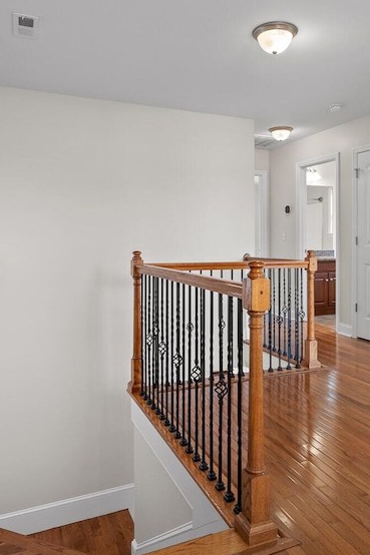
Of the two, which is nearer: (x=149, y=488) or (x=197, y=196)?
(x=149, y=488)

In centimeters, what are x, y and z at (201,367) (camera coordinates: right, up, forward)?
(9, -45, 247)

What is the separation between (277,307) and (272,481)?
2.06 m

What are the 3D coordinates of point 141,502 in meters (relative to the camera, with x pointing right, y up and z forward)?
(-0.29, -1.56, 3.53)

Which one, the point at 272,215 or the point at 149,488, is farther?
the point at 272,215

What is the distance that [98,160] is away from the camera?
4372mm

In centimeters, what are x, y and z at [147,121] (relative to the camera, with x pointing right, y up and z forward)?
(-36, 152, 454)

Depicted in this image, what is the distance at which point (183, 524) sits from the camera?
9.09 ft

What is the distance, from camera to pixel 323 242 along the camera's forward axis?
28.7ft

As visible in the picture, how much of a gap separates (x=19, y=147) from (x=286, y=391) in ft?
9.69

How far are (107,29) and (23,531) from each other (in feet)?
13.0

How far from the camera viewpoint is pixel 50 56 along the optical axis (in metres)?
3.35

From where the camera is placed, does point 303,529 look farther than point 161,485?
No

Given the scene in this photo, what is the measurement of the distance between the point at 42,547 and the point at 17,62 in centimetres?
337

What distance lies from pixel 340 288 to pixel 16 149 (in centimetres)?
370

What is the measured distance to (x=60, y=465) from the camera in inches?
172

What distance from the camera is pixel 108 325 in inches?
175

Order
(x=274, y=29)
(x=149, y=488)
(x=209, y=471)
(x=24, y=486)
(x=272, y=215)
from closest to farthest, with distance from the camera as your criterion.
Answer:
1. (x=209, y=471)
2. (x=274, y=29)
3. (x=149, y=488)
4. (x=24, y=486)
5. (x=272, y=215)

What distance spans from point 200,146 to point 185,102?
518 mm

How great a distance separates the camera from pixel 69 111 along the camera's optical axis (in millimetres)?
4235

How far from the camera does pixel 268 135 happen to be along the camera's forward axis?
18.8 ft

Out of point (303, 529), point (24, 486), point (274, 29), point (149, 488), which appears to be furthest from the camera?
point (24, 486)

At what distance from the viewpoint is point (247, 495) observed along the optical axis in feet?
6.13
